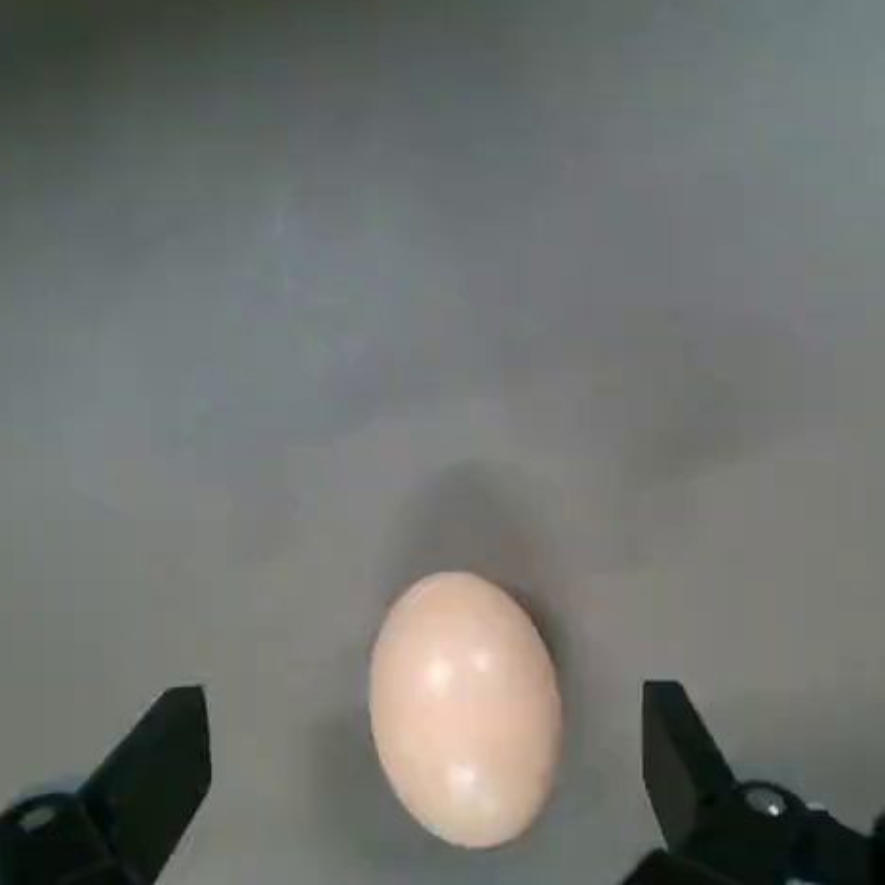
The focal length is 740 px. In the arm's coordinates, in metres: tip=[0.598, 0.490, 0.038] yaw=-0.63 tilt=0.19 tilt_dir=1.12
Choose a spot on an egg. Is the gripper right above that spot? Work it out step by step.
Egg: at (463, 686)
Going straight down, the gripper lands at: (432, 689)
Gap right in the picture ~ 0.007 m
Gap up in the picture ~ 0.004 m
Picture right, in the arm's axes = (cos(yaw), sin(yaw)) = (cos(-0.63), sin(-0.63)) = (0.808, -0.589)
Picture up, in the arm's axes = (-sin(yaw), cos(yaw)) = (0.589, 0.808)
Move = gap right * picture right + gap up * picture up = 0.007 * (0.808, -0.589) + 0.004 * (0.589, 0.808) = (0.008, -0.001) m
Target = tip + move = (0.598, 0.490) + (0.008, -0.001) = (0.606, 0.489) m
Length of the move = sqrt(0.008**2 + (-0.001)**2) = 0.008 m
Lined up (within 0.02 m)? 0.008 < 0.02, so yes
